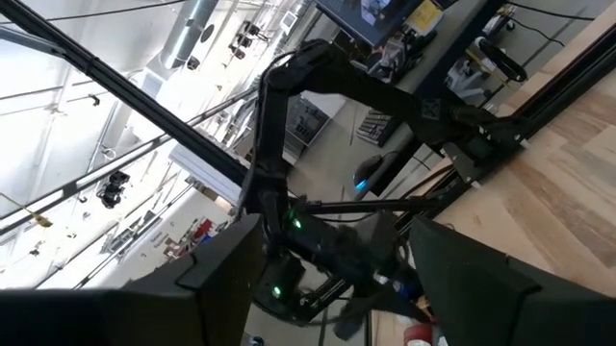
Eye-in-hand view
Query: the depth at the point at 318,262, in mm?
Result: 402
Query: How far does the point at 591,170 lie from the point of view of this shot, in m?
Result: 0.412
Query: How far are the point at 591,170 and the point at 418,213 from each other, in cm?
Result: 31.0
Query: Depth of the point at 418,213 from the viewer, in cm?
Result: 67.4
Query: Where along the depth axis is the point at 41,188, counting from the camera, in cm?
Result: 352.5
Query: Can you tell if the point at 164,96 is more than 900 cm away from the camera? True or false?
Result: false
